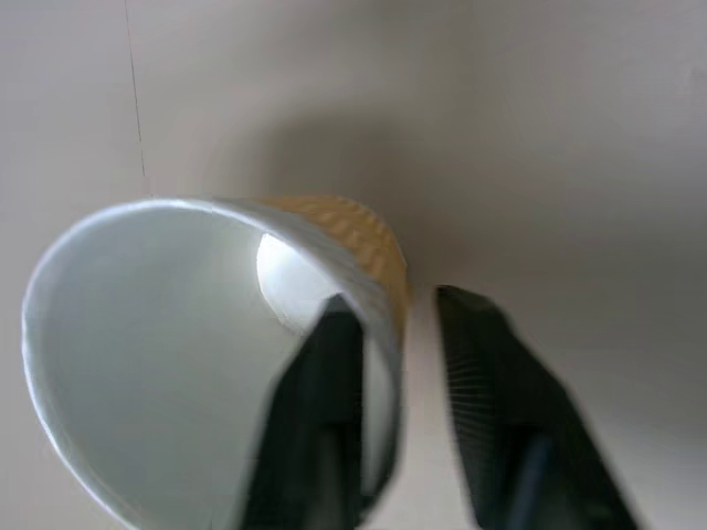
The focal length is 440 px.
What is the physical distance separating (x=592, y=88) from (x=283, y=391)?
0.349 feet

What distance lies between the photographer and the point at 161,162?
8.09 inches

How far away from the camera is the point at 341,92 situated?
14.8 cm

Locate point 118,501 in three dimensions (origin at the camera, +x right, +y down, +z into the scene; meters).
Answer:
(-0.046, 0.046, 0.083)

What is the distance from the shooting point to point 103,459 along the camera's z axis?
8.7 cm

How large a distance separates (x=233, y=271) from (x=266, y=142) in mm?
51

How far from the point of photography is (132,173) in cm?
22.1

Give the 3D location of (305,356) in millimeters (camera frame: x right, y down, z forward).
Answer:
(-8, 15, 72)

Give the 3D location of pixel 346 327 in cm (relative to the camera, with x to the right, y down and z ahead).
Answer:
(-0.1, 1.1, 7.4)

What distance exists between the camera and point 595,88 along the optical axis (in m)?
0.110

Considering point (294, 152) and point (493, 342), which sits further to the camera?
point (294, 152)

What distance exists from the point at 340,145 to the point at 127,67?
134mm

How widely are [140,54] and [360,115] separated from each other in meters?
0.129

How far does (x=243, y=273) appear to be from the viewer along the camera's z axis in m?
0.163

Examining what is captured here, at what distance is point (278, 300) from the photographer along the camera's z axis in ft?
0.561

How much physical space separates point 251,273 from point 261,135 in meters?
0.053

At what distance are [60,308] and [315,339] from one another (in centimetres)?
5.3

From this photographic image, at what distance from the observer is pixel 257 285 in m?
0.170

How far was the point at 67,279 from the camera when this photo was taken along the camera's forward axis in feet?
0.274
